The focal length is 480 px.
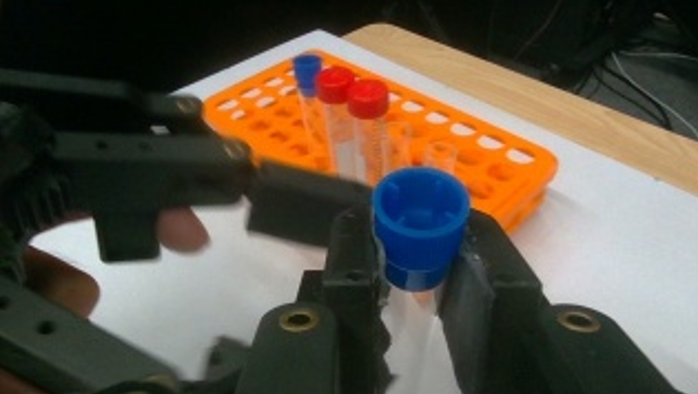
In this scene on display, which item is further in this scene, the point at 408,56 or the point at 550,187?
the point at 408,56

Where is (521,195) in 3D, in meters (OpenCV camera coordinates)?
(0.101, 0.000, 0.279)

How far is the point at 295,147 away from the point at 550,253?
0.593 ft

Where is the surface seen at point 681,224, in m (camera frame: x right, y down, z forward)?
(0.219, 0.018, 0.309)

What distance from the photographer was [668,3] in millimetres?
1713

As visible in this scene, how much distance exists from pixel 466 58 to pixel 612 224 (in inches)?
11.44

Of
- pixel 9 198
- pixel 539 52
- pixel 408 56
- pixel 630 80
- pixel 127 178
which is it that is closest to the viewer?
pixel 9 198

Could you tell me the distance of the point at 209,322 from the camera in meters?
0.284

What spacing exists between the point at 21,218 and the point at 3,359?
0.118ft

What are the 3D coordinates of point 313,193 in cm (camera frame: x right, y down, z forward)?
(-1.1, -0.1, 15.0)

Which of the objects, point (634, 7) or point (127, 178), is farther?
point (634, 7)

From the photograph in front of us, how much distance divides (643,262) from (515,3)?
4.346 feet

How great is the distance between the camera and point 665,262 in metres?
0.288

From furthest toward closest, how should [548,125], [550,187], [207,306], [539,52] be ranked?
[539,52] > [548,125] > [550,187] > [207,306]

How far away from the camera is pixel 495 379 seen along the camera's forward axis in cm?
7.6

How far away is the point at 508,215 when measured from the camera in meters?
0.279

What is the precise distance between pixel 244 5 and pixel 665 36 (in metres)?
1.551

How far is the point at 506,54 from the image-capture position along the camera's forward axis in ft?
4.981

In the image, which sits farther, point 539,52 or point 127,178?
point 539,52

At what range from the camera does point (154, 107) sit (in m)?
0.164

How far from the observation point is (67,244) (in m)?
0.342

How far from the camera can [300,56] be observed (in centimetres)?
27.0

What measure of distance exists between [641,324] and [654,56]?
1817mm
